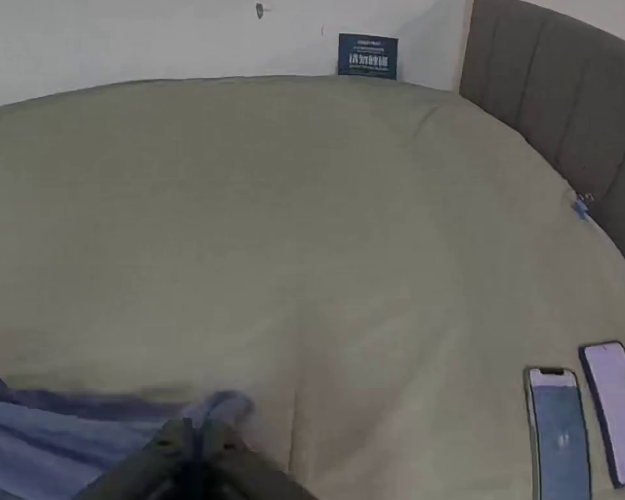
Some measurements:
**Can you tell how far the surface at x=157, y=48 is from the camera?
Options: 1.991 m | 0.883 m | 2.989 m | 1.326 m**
0.883 m

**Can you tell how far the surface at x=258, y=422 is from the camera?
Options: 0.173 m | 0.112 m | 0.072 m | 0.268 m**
0.268 m

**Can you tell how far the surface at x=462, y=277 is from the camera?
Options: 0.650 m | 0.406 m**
0.406 m

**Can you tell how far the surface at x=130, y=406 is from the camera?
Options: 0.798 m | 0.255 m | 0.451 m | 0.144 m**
0.255 m

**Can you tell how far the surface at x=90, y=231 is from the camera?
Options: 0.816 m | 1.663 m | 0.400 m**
0.400 m

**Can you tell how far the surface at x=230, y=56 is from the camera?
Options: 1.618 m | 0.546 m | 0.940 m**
0.940 m

